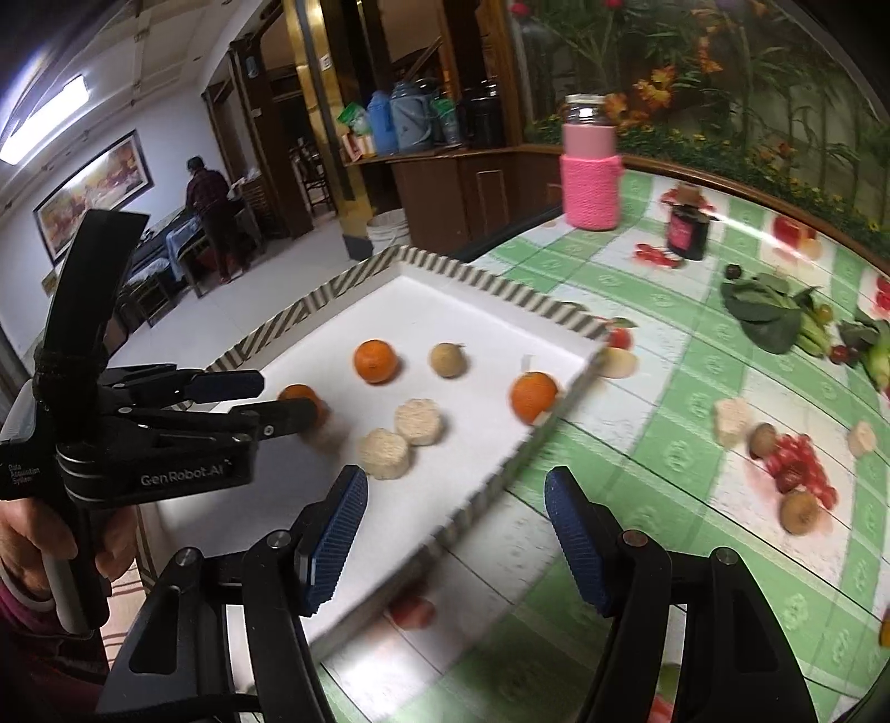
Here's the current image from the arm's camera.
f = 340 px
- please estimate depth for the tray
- I'd say 30.9 cm.
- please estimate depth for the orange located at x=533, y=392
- I'd say 18.9 cm.
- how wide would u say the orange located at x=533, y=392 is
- It measures about 2.9 cm.
